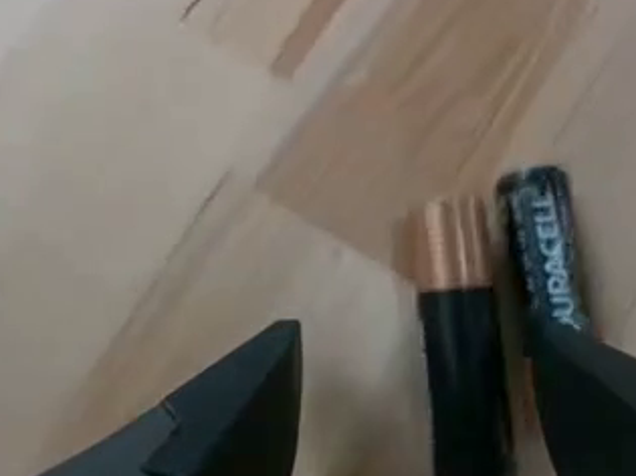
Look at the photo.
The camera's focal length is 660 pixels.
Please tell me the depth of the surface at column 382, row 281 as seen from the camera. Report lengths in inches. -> Its depth is about 5 inches.
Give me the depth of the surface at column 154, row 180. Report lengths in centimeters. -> Approximately 12 centimeters.
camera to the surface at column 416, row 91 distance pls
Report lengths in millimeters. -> I'd say 131 millimeters.
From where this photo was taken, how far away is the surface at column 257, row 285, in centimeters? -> I'd estimate 12 centimeters.
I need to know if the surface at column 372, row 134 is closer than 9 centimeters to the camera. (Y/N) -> N
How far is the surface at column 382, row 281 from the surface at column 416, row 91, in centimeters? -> About 4 centimeters.
